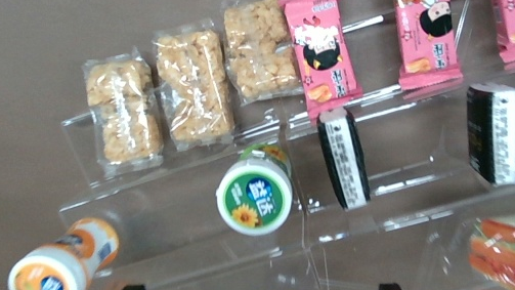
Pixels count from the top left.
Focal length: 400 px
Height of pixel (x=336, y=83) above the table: 7 cm
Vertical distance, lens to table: 44 cm
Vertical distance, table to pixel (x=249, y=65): 5 cm
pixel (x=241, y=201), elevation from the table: 17 cm
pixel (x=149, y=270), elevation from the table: 0 cm
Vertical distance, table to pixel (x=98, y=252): 12 cm
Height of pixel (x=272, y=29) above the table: 4 cm
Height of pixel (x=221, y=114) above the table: 5 cm
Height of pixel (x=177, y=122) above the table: 4 cm
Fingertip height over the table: 30 cm
